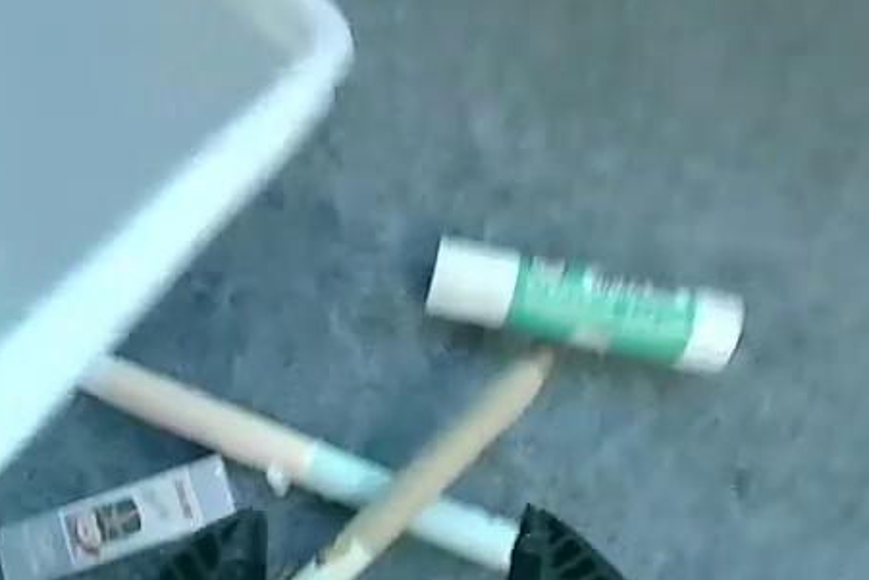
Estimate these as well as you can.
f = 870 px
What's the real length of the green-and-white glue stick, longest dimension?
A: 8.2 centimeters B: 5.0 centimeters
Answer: A: 8.2 centimeters
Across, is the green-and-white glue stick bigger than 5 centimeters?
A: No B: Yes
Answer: A: No
